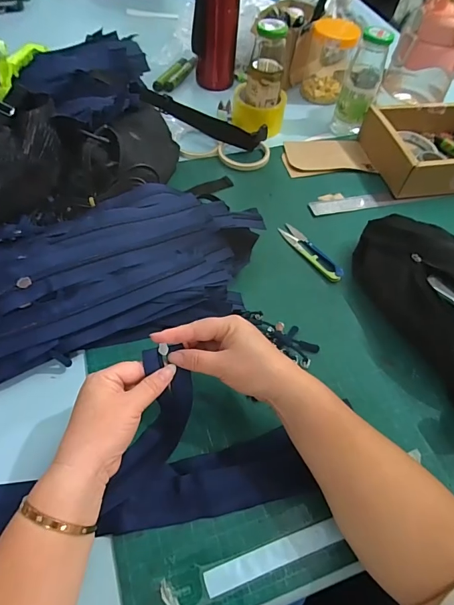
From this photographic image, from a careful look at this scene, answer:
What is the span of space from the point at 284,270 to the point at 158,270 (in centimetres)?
17.2

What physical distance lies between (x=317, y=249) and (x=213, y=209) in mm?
162

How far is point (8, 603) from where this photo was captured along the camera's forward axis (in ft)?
0.844

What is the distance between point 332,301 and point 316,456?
0.221m

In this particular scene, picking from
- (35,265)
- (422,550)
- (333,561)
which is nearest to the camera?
(422,550)

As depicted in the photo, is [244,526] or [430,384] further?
[430,384]

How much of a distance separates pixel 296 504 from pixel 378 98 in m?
0.737

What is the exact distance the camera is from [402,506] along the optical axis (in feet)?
1.000

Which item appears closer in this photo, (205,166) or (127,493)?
(127,493)

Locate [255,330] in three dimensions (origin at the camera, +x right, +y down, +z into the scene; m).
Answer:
(0.027, 0.027, 0.359)

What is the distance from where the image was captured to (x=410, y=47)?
25.27 inches

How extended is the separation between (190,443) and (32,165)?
0.393 meters

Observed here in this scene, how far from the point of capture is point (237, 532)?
352mm

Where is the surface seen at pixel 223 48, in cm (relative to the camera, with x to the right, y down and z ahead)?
(-0.6, -48.9, 73.5)

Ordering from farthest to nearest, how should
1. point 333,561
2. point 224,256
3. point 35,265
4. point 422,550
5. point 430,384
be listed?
point 224,256 > point 430,384 > point 35,265 > point 333,561 > point 422,550

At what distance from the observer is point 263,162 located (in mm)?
659

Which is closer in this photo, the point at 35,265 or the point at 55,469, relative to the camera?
the point at 55,469

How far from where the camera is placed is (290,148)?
0.687 metres

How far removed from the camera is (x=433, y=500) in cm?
31.4

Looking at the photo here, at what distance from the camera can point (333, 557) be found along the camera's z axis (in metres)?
0.346

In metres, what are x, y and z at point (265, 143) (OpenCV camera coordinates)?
(0.069, -0.283, 0.681)

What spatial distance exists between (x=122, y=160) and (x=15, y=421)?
13.79 inches

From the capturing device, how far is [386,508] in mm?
311
